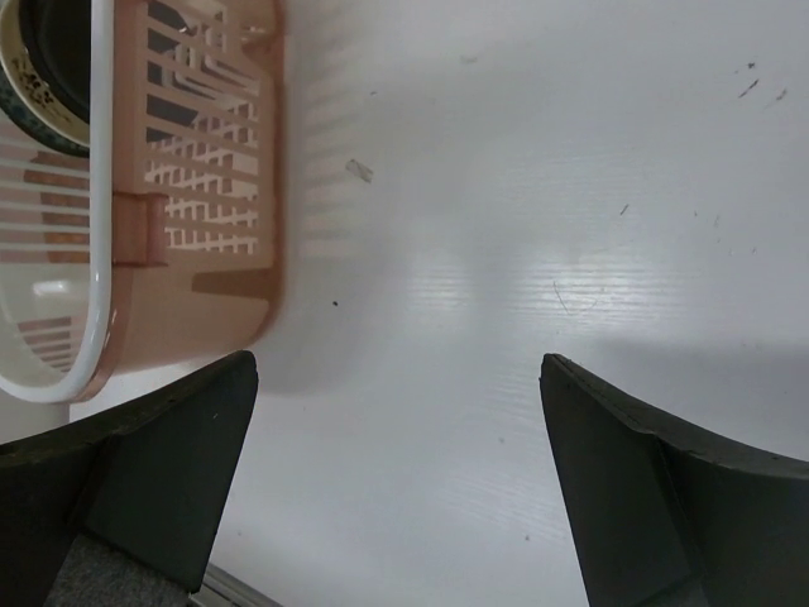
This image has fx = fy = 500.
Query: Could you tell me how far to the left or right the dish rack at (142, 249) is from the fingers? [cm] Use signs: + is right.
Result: -16.2
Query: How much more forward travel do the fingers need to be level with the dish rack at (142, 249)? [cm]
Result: 13.4
